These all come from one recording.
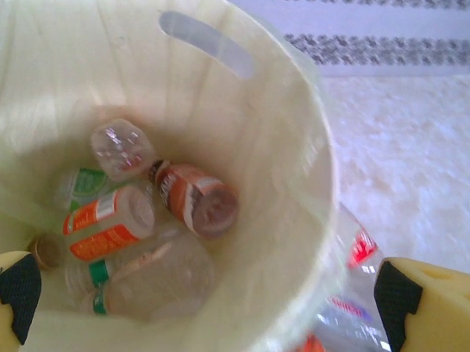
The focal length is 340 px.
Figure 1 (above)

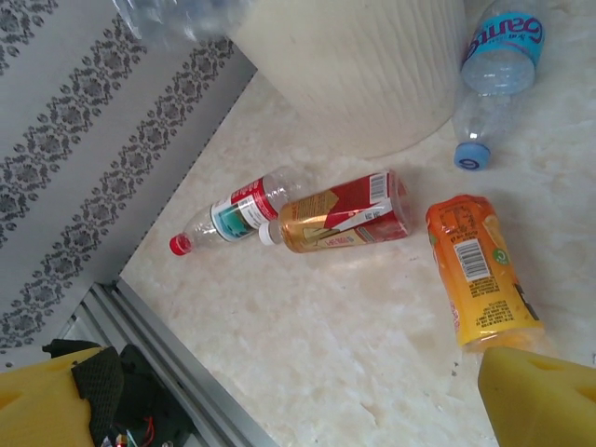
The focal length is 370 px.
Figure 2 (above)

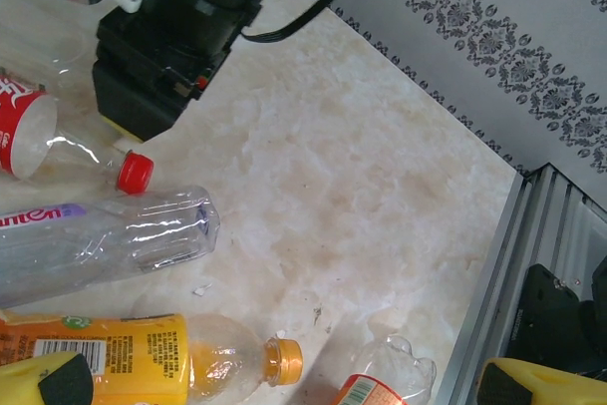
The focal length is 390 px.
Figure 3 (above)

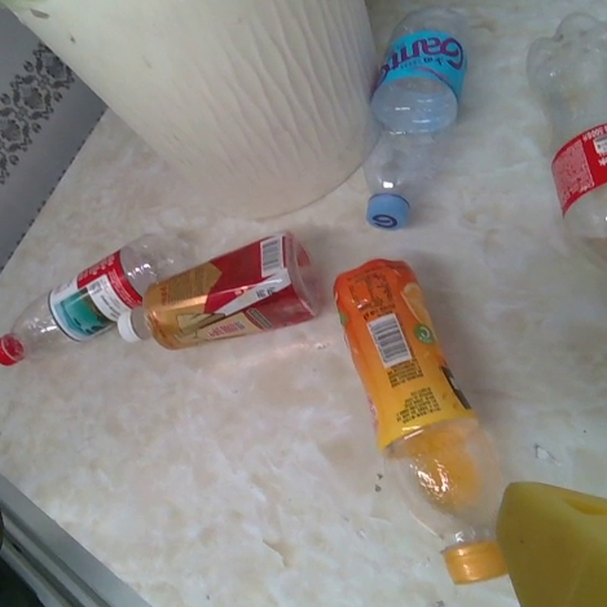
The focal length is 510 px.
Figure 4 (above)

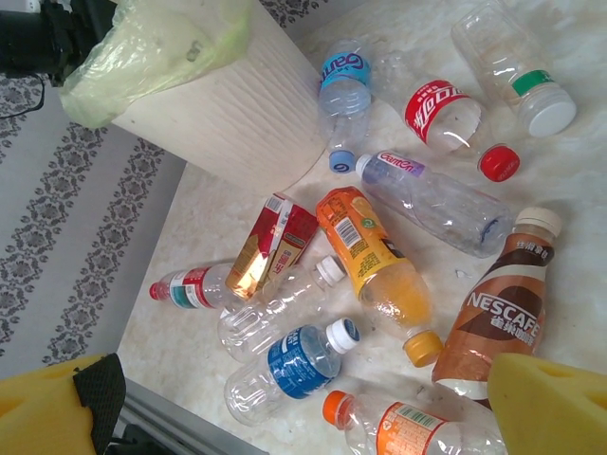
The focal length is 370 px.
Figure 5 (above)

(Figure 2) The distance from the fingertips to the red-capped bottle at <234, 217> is 40.9 cm.
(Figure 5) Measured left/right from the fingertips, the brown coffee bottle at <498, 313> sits 13.8 cm right.
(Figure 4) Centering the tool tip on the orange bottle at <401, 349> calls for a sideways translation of 9.8 cm right.
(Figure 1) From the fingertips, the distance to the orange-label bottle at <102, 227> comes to 27.9 cm.
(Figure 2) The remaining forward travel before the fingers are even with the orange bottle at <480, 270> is 17.5 cm.
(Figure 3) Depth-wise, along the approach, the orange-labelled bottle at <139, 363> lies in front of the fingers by 8.8 cm.
